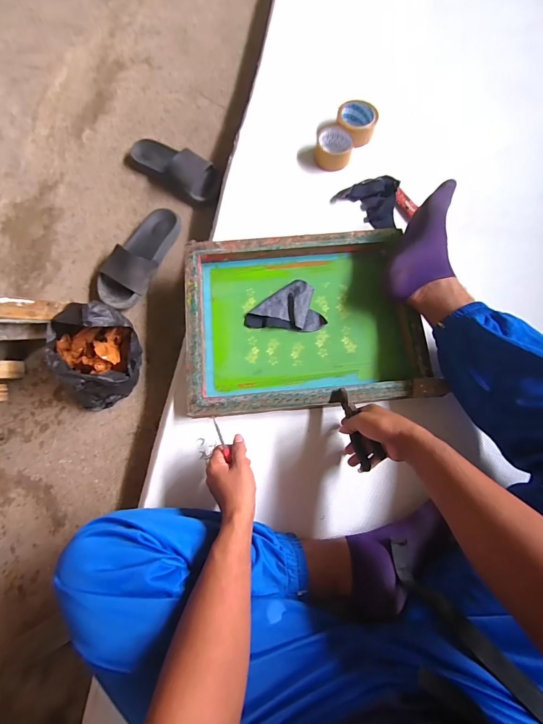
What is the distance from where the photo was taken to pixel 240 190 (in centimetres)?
78.5

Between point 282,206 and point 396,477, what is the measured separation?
626 millimetres

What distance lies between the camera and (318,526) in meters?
0.594

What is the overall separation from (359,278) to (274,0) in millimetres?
896

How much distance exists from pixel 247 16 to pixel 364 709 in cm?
151.4

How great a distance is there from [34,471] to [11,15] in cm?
136.3

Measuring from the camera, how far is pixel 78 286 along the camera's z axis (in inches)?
31.33

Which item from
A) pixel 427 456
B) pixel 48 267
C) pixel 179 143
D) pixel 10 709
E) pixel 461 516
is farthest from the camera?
pixel 179 143

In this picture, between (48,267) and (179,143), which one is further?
(179,143)

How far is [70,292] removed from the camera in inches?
31.06

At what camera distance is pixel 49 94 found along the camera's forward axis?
956mm

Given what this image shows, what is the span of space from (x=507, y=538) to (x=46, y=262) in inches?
39.71

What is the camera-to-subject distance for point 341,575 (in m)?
0.521

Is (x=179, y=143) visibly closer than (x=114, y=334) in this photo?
No

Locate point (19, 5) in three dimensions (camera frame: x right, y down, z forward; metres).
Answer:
(-0.774, -1.095, 1.054)

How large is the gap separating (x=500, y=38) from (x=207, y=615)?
1.354m

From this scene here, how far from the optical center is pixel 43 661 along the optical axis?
1.931ft

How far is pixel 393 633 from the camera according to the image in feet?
1.458

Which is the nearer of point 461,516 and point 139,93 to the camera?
point 461,516

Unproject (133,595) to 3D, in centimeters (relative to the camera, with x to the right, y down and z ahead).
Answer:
(-17.1, 29.0, 42.0)

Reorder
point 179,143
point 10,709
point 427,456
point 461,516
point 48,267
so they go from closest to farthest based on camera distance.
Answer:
point 461,516 → point 427,456 → point 10,709 → point 48,267 → point 179,143

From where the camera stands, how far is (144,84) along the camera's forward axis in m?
0.975

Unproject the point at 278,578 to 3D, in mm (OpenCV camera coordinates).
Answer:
(11, 316, 496)
